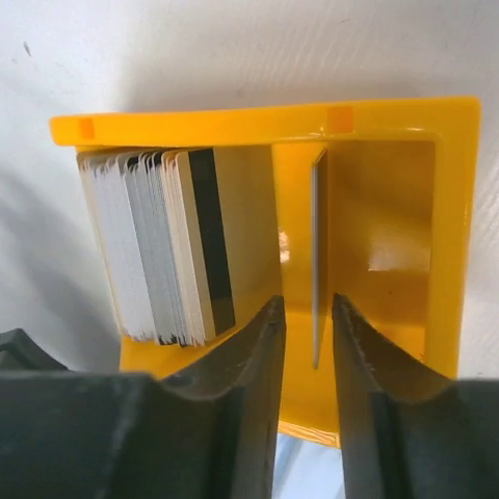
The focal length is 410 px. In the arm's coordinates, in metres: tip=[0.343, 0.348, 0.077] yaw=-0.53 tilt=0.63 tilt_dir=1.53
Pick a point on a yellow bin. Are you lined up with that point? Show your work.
Yellow bin: at (374, 176)
Where the gripper would land, going straight down: (347, 254)
Offset right in the picture: about 0.012 m
Offset up in the picture: about 0.038 m
Picture right, in the arm's axes = (cos(yaw), sin(yaw)) = (cos(-0.53), sin(-0.53)) = (0.863, -0.506)
Picture up, in the arm's axes = (-sin(yaw), cos(yaw)) = (0.506, 0.863)
Move = offset right * picture right + offset up * picture up = 0.012 * (0.863, -0.506) + 0.038 * (0.506, 0.863) = (0.030, 0.027) m
Target = tip + move = (0.343, 0.348) + (0.030, 0.027) = (0.373, 0.375) m
Length of the move = sqrt(0.030^2 + 0.027^2) = 0.040 m
Lined up (within 0.02 m)? 0.040 >= 0.02, so no
